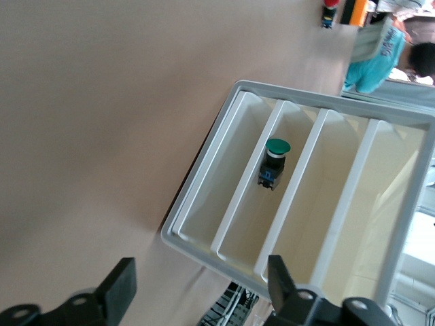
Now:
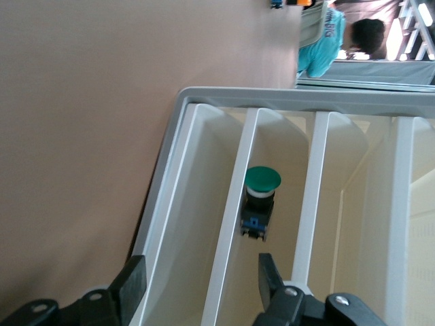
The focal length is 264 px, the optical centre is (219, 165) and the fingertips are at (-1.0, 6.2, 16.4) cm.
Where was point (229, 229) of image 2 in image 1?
[248, 175]
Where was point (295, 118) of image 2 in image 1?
[309, 112]
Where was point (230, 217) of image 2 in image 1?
[251, 167]
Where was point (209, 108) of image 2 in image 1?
[253, 96]
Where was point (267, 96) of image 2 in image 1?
[293, 94]
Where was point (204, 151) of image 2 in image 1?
[244, 125]
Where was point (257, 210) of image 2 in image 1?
[271, 167]
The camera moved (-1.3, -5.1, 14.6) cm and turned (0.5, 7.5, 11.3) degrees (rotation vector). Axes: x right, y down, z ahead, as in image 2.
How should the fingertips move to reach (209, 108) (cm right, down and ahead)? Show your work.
Same point in image 1: (253, 96)
Lens distortion: small, but the parallax is too slight for a reliable depth
Depth: about 28.8 cm
Right of the camera = (x - centre x) * depth / focal length = (209 - 219) * 28.8 / 264 = -1.1 cm
Down from the camera = (y - centre y) * depth / focal length = (108 - 165) * 28.8 / 264 = -6.2 cm
From the fingertips = (right, down, depth) - fingertips = (-1.1, -6.2, 28.8) - (-1.0, 6.2, 16.4) = (-0.1, -12.4, 12.4) cm
If I closed now, would that point be between the fingertips? no
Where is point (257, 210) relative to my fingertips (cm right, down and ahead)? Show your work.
Same point in image 1: (271, 167)
Lens distortion: small
With the camera's turn undone = (271, 167) rotated by (-0.5, -7.5, -11.3) degrees = (236, 163)
Disparity in y = 163 - 210 = -47 px
Pixels from centre = 163 - 165 = -2 px
Depth = (focal length * move down - pixels from centre * move ahead) / disparity = (264 * (-5.1) - (-2) * 14.6) / (-47) = (-1346.4 - (-29.2)) / (-47) = -1317.2 / (-47) = 28.0 cm
Right of the camera = (x - centre x) * depth / focal length = (257 - 219) * 28.0 / 264 = 4.0 cm
Down from the camera = (y - centre y) * depth / focal length = (210 - 165) * 28.0 / 264 = 4.8 cm
From the fingertips = (right, down, depth) - fingertips = (4.0, 4.8, 28.0) - (-1.0, 6.2, 16.4) = (5.0, -1.4, 11.6) cm
If I closed now, would that point be between the fingertips? no
